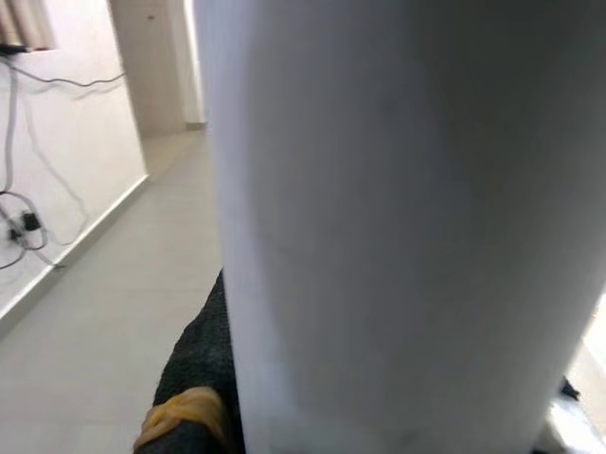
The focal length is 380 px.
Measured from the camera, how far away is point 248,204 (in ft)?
0.164

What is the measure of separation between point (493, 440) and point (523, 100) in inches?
1.95

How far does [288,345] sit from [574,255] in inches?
1.53

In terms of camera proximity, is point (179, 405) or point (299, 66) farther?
point (179, 405)

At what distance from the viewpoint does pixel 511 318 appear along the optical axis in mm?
50

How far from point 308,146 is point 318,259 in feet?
0.046

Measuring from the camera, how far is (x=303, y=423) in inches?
2.30

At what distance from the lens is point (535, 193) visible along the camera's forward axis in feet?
0.145

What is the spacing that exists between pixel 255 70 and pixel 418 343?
4.0 cm

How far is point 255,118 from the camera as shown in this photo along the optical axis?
0.149ft

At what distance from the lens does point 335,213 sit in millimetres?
46

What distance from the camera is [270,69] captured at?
0.043m

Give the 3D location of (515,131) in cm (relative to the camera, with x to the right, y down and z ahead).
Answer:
(2.3, -1.0, 4.2)

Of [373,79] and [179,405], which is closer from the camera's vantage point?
[373,79]

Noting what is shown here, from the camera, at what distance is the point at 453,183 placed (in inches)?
1.70

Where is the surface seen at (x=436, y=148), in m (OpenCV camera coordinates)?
(0.014, -0.008, 0.042)

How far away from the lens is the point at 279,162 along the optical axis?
46mm

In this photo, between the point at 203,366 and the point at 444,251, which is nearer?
the point at 444,251

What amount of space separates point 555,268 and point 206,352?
56 mm

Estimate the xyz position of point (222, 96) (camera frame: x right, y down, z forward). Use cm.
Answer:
(-1.0, -1.6, 4.7)
